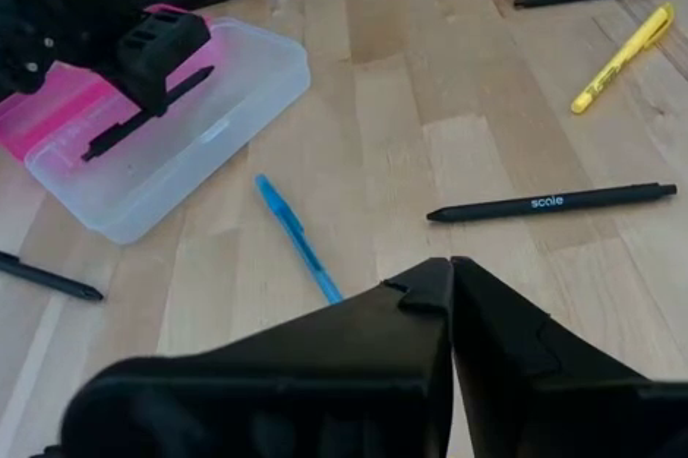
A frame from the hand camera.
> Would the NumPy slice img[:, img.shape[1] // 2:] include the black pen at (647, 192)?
Yes.
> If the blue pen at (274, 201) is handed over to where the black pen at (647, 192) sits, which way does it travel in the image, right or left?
Right.
